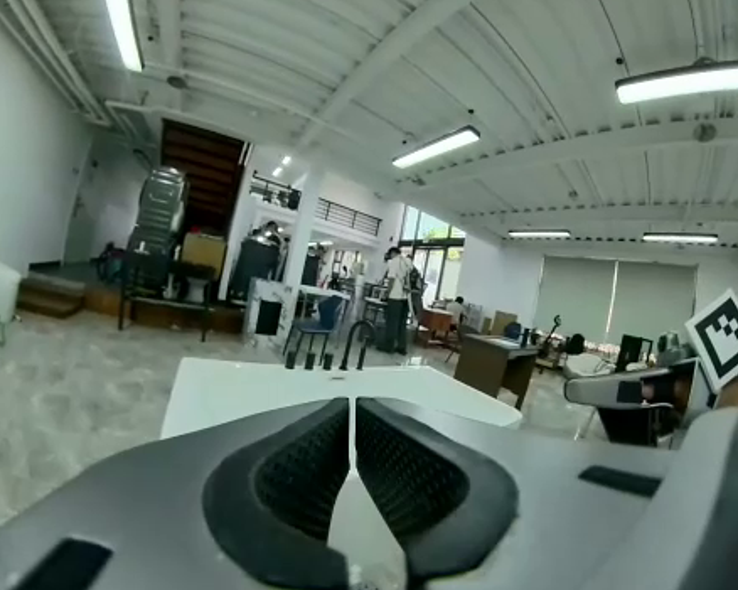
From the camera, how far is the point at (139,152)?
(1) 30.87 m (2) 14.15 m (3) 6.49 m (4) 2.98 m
(4)
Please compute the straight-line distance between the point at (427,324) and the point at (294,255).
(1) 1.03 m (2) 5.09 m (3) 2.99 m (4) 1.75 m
(3)
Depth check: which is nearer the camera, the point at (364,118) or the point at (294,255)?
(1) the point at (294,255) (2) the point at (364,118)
(2)
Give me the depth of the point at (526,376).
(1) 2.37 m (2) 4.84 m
(1)
